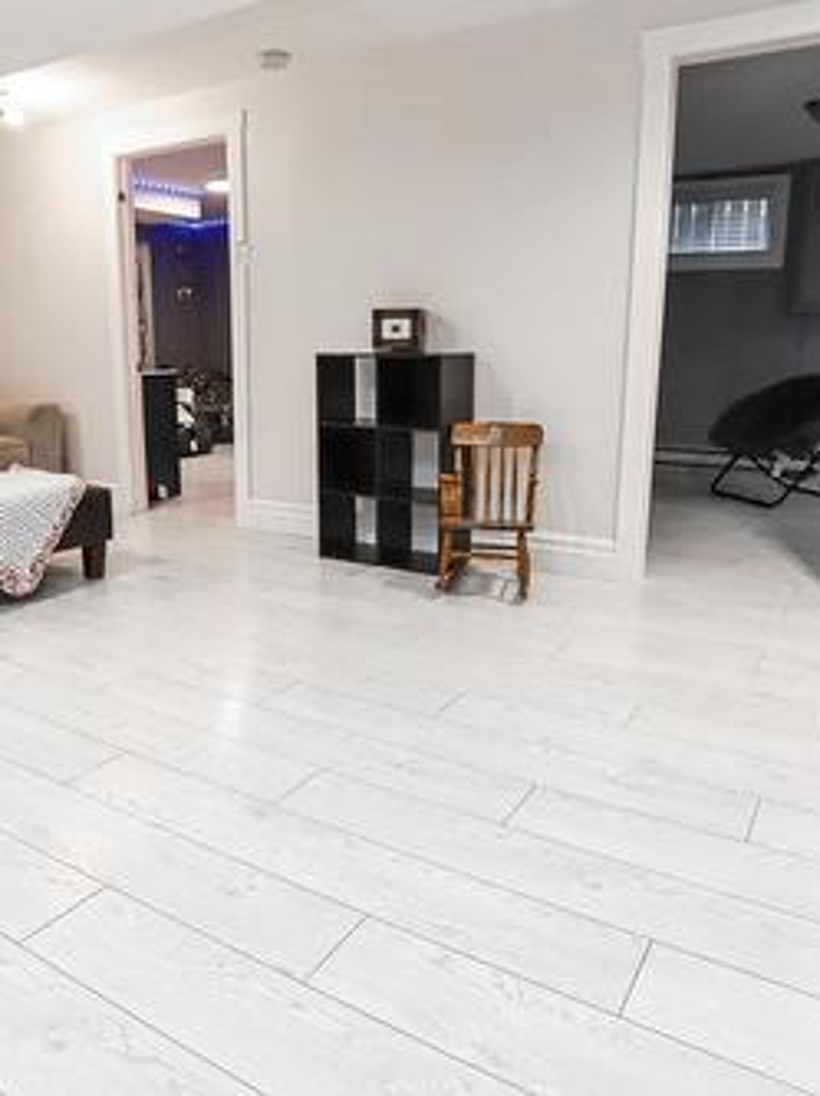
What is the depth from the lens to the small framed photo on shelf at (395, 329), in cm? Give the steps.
Edges: (371, 329), (426, 329)
Actual size parallel to the image plane ~ 25.2 cm
Size in the image = 426 - 371 = 55 px
Focal length ~ 850 px
Depth = focal length * actual size / size in the image = 850 * 25.2 / 55 = 389.5 cm
